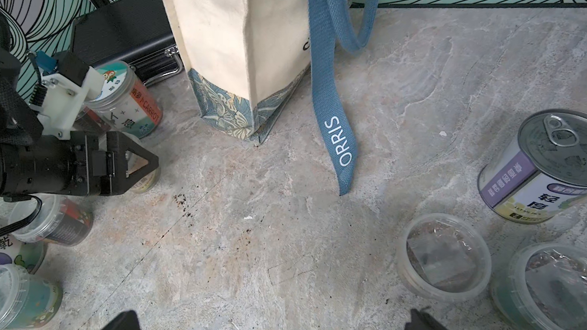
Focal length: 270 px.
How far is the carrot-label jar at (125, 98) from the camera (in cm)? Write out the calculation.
Actual span ≈ 8.2 cm
Edges: (104, 121), (141, 81)
Apparent span = √((141 − 104)² + (121 − 81)²) = 54 px
Depth = focal length × actual span / apparent span = 270 × 8.2 / 54 = 41.0 cm
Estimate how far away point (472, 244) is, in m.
0.230
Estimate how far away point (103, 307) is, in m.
0.325
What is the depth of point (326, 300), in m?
0.286
